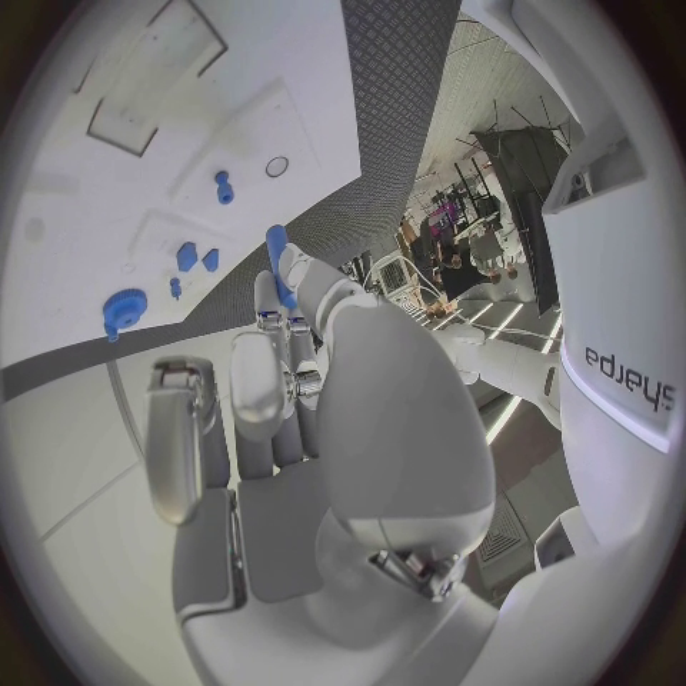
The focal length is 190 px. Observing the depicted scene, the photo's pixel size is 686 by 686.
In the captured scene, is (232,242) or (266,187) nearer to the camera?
(266,187)

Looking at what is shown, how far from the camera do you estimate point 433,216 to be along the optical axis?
2139 millimetres

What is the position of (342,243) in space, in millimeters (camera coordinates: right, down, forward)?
(14, -189, 441)

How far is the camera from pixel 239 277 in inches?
12.61

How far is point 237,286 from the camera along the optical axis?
13.72 inches

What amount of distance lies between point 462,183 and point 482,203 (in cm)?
40.4

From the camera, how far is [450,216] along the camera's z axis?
7.222ft

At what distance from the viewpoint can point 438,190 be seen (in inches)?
87.85

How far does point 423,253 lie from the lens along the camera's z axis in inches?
91.29

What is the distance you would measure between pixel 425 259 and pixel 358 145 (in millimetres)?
2563

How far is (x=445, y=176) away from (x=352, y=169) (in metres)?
2.698

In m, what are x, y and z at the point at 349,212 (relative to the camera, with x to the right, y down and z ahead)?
(0.023, -0.184, 0.313)

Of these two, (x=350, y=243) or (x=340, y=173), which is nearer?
(x=340, y=173)

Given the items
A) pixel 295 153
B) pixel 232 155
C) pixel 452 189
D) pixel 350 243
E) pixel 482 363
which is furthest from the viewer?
pixel 452 189

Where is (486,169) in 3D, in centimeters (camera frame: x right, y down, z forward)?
(208.6, -191.8, 176.0)

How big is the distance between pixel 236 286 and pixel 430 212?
2.829 meters

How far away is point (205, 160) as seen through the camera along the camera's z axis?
3.83 inches

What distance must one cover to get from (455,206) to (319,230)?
9.592 feet

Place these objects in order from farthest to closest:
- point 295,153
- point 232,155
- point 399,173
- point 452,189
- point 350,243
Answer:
point 452,189 > point 350,243 > point 399,173 > point 295,153 > point 232,155

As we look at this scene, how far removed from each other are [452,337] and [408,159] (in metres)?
0.323

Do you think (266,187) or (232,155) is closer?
(232,155)

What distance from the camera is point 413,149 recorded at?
0.693ft

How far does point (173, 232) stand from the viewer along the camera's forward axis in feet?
0.435
